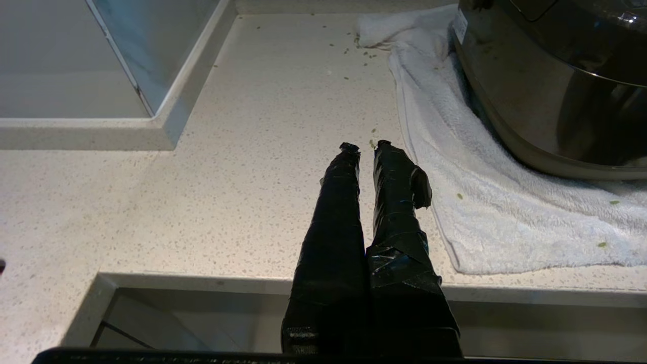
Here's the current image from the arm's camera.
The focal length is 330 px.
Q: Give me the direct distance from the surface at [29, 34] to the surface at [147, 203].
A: 20.6 centimeters
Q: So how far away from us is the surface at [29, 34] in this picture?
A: 33.9 centimeters
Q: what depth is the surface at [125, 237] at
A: 36.3 centimeters
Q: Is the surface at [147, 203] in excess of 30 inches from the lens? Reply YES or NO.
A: NO
